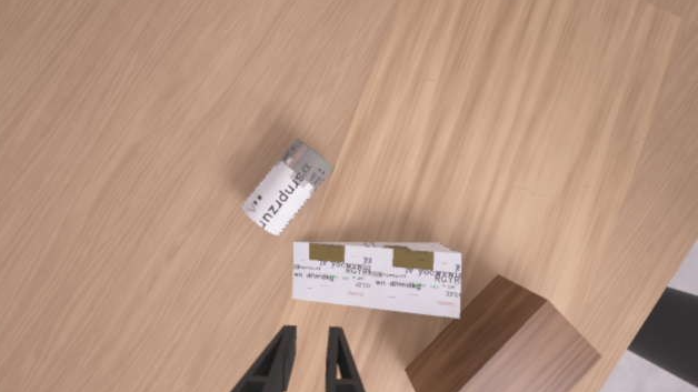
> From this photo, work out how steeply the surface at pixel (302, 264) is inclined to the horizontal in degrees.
20
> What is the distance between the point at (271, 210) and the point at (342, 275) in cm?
7.1
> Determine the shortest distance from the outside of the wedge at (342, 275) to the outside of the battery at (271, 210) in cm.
1.6
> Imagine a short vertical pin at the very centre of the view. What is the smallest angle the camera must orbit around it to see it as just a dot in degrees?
6
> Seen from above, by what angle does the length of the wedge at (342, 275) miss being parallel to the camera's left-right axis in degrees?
1
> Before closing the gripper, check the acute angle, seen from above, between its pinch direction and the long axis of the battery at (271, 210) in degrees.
52
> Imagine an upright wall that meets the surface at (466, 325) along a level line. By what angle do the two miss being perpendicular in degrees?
90
